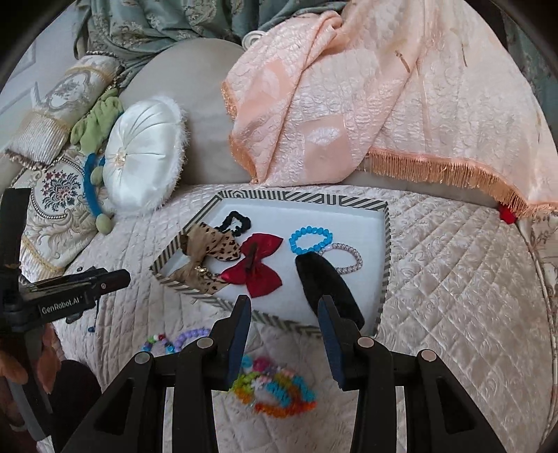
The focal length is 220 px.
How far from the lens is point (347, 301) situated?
0.20 m

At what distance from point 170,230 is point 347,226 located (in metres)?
0.37

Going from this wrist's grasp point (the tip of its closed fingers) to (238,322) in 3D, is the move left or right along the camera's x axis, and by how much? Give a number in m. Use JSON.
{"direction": "left", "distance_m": 0.020}

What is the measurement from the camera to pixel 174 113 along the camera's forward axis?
1.500 ft

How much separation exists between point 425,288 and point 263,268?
0.22 metres

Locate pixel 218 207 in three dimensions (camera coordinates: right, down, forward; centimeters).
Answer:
(-13.1, -8.3, 43.1)

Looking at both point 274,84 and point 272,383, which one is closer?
point 272,383

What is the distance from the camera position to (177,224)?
0.45m

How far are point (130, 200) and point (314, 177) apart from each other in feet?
1.62

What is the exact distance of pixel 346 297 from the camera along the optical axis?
0.20 meters

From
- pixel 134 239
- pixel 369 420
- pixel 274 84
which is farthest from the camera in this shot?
pixel 134 239

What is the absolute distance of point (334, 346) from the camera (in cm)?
8.1

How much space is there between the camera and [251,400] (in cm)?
17.3

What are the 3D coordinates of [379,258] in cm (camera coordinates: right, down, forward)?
(13.6, 1.5, 27.6)

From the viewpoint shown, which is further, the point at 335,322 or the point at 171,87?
the point at 171,87

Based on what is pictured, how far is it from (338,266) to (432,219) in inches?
8.35

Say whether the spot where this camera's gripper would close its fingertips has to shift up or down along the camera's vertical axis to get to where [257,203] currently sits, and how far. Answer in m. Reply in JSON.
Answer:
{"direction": "up", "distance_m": 0.123}

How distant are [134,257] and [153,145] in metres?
0.29

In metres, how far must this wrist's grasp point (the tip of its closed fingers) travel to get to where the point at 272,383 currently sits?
0.11

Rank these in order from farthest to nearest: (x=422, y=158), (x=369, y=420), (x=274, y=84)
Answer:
(x=274, y=84) > (x=422, y=158) > (x=369, y=420)

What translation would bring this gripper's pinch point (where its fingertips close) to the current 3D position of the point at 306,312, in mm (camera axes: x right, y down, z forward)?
(28, 39, 115)

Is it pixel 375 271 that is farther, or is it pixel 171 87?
pixel 171 87

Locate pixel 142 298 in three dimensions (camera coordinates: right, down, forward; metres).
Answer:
(-0.234, 0.086, 0.303)

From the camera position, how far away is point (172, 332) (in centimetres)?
24.8

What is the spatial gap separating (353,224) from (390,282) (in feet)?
0.39

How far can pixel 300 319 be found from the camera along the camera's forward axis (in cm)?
24.0

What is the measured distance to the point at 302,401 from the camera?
0.16 meters
